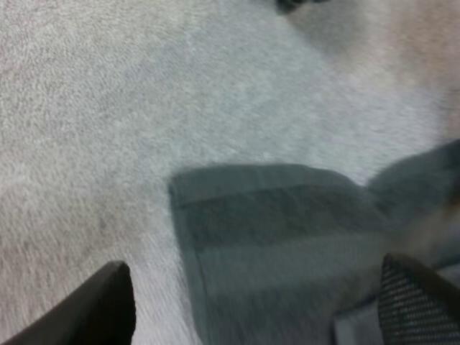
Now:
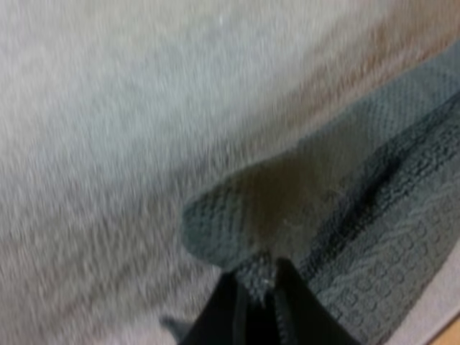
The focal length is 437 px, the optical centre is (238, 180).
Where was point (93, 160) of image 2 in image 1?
out of view
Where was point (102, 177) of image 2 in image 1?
out of view
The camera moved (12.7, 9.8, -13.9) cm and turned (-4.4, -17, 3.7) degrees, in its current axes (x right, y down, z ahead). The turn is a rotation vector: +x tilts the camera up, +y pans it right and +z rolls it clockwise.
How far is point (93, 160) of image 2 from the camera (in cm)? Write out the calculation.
Match in image 1: out of view, so can't triangulate
Depth ~ 37.2 cm
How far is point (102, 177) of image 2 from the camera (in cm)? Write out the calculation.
Match in image 1: out of view, so can't triangulate
Depth ~ 37.1 cm
